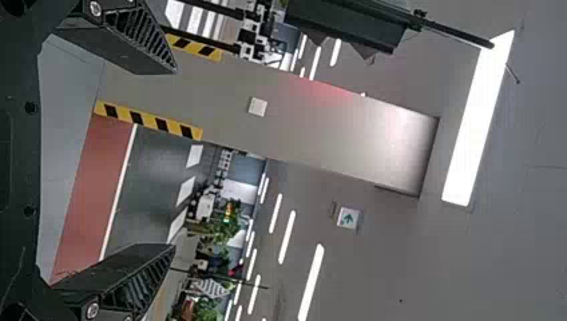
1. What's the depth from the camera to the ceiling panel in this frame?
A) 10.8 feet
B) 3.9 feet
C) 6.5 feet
C)
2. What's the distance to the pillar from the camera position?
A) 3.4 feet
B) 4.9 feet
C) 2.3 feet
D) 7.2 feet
D)
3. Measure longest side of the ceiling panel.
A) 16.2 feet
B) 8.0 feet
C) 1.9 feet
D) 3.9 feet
D)
